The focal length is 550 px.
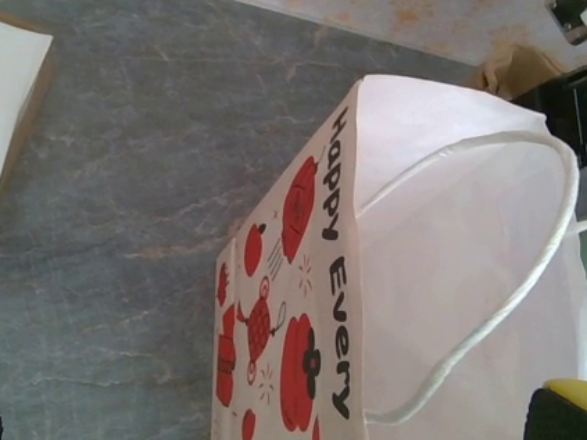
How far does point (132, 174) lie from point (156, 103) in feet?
0.26

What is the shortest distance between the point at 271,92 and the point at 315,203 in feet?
1.09

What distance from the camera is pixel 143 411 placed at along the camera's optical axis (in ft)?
1.32

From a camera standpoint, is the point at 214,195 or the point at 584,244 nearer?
the point at 214,195

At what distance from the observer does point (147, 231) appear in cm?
45.8

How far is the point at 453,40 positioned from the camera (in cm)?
71.1

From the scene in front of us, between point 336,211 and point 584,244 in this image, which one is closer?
point 336,211

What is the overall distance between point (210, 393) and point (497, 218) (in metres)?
0.25

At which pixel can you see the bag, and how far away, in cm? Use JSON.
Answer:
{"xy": [429, 282], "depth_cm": 37.1}

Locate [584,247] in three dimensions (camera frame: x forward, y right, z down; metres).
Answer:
(0.644, 0.331, 0.031)

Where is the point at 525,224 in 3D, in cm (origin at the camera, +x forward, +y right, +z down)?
(30.4, 12.5, 0.2)

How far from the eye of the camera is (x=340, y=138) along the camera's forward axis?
0.824 ft

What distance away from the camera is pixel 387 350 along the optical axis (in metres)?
0.40

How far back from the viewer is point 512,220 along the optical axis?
1.023ft

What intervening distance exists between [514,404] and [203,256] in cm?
27.1

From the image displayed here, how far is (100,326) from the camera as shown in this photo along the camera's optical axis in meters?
0.41

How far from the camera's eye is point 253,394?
0.32 meters

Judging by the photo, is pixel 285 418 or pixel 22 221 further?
pixel 22 221
